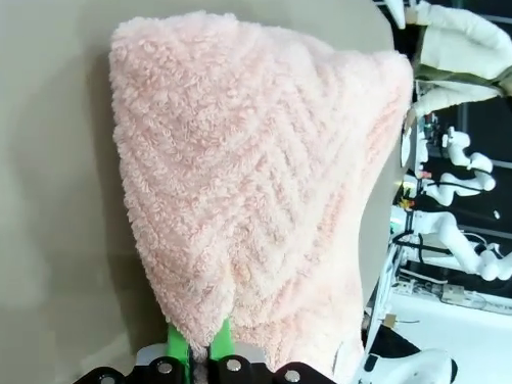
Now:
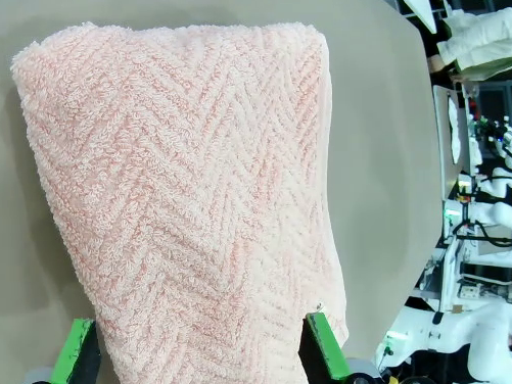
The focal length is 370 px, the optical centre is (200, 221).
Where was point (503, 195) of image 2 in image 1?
[449, 203]
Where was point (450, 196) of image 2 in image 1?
[394, 201]
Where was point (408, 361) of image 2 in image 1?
out of view
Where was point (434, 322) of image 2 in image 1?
[366, 369]
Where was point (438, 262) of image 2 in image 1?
hidden
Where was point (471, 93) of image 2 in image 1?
[425, 90]
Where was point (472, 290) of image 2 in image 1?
[405, 286]
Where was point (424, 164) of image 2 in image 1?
[377, 199]
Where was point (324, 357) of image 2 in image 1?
on the gripper
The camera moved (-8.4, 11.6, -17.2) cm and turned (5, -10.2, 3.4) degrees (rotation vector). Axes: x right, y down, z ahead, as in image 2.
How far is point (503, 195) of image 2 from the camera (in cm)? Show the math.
Same point in image 1: (449, 203)
Lens distortion: too large to triangulate
Depth by eye ≈ 202.8 cm
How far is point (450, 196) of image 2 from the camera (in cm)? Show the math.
Same point in image 1: (394, 201)
Lens distortion: too large to triangulate
Depth by eye ≈ 185.0 cm
